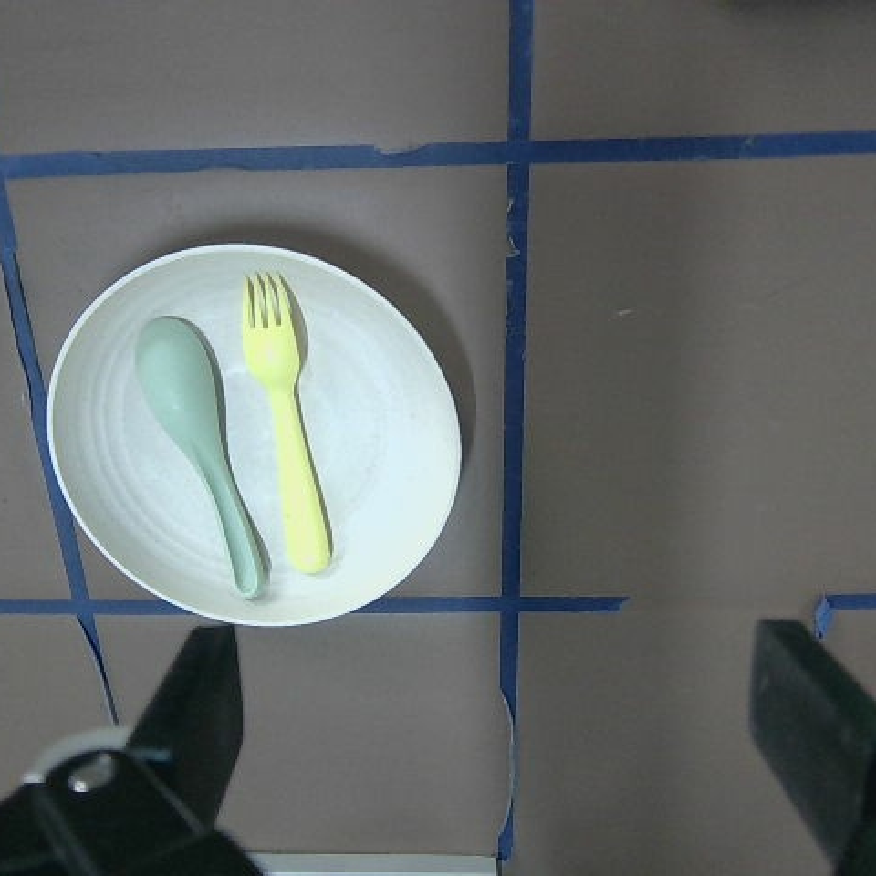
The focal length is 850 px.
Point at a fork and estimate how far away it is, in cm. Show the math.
Position in the image: (292, 448)
Endpoints: (259, 273), (307, 572)
Span in the image = √((307 - 259)² + (572 - 273)²) = 303 px
Physical span ≈ 15.6 cm
Depth = focal length × physical span / span in the image = 850 × 15.6 / 303 = 43.8 cm
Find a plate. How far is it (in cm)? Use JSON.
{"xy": [384, 420], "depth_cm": 42.4}
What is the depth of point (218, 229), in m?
0.394
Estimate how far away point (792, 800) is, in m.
0.128
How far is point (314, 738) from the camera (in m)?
0.511
